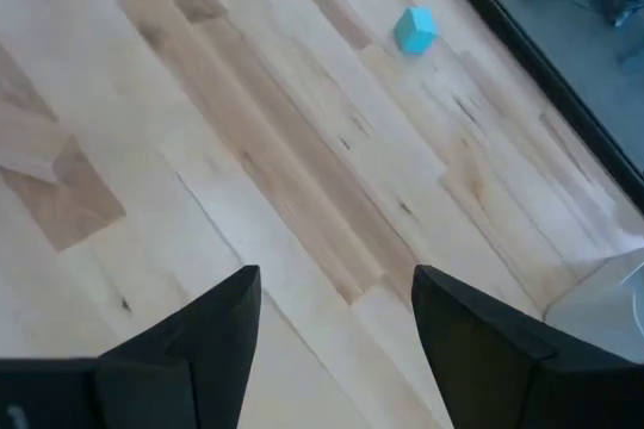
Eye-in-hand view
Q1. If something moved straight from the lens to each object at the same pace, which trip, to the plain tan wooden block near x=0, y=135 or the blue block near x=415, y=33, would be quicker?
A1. the plain tan wooden block

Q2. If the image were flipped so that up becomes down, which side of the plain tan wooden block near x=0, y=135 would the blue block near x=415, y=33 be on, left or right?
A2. right

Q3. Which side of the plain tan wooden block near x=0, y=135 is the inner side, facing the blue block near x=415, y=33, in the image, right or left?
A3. right

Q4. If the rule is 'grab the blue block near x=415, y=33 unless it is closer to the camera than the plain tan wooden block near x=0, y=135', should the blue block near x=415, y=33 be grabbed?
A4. yes

